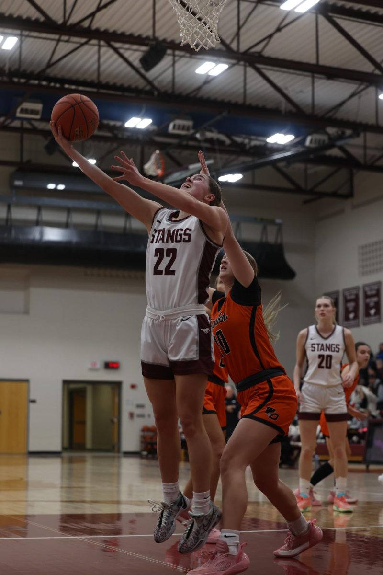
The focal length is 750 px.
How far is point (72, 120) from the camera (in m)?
4.520
